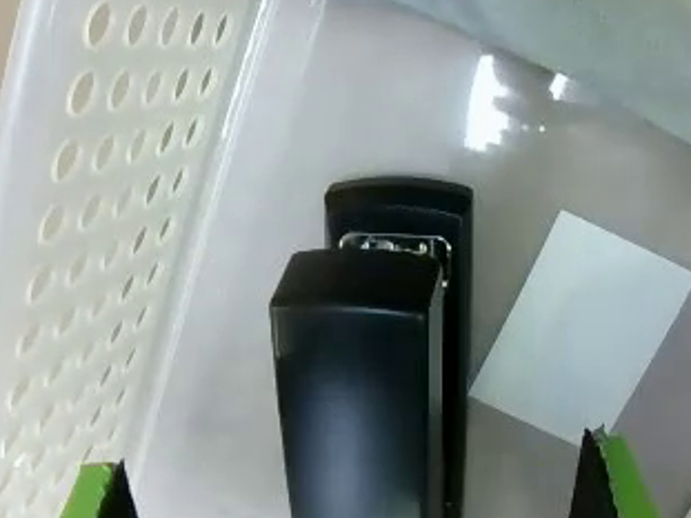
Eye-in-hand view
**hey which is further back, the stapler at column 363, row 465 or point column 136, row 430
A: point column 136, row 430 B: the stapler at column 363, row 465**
A

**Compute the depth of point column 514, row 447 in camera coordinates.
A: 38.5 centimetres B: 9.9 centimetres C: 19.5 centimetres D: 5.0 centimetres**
C

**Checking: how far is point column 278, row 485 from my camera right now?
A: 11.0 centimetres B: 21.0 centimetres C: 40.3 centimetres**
B

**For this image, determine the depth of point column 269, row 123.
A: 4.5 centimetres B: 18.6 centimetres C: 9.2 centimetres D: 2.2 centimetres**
B

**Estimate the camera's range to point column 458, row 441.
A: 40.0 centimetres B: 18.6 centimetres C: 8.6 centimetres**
B

